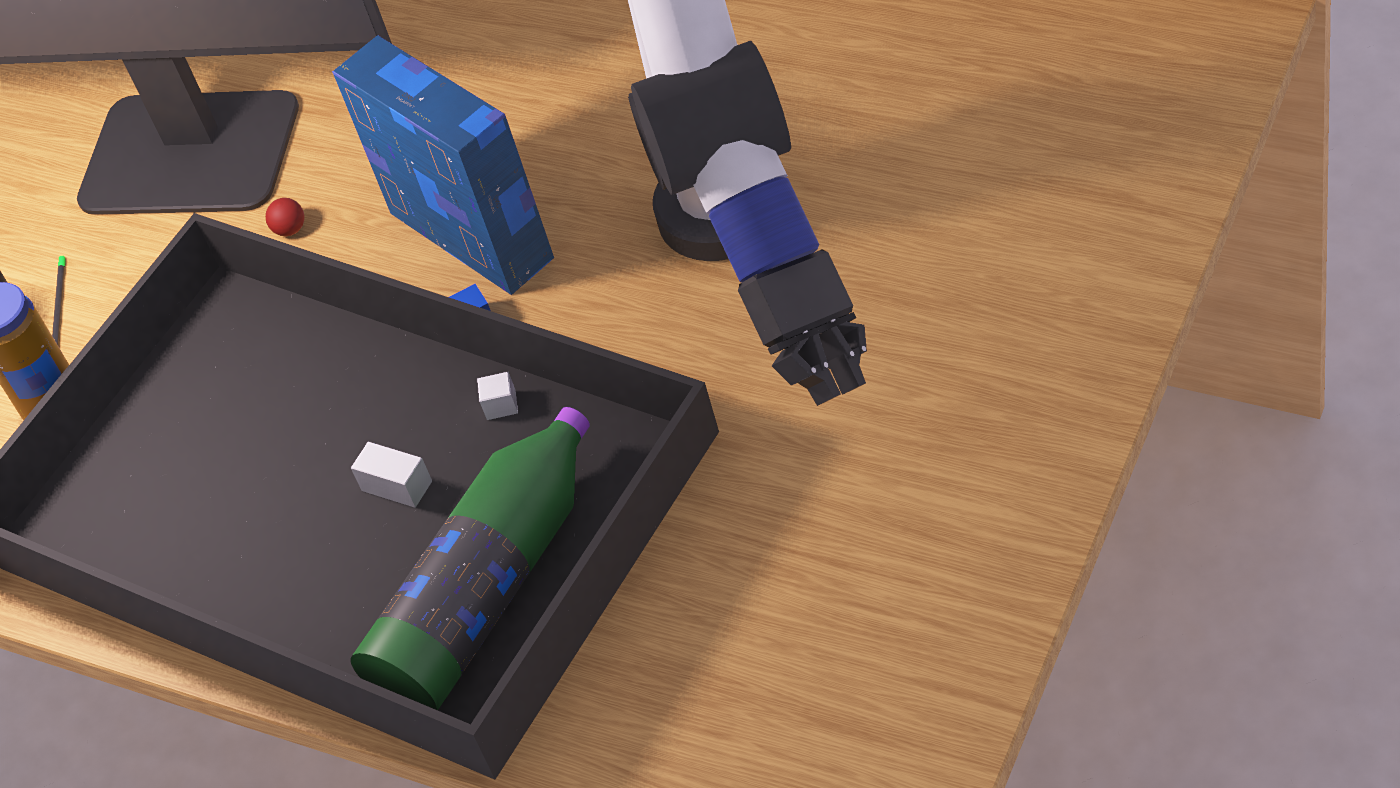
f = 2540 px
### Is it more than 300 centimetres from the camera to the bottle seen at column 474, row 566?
nope

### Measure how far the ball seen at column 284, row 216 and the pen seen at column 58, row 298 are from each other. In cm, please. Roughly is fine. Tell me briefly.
~25 centimetres

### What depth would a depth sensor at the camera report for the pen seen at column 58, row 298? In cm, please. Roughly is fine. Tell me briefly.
Close to 262 centimetres.

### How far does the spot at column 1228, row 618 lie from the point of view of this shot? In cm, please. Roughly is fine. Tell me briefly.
The depth is 295 centimetres.

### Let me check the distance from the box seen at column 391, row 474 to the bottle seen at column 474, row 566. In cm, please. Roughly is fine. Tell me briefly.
Around 18 centimetres, point to point.

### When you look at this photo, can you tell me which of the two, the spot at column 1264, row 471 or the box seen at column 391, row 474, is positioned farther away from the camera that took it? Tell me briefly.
The spot at column 1264, row 471 is the more distant one.

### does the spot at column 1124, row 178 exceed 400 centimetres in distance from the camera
nope

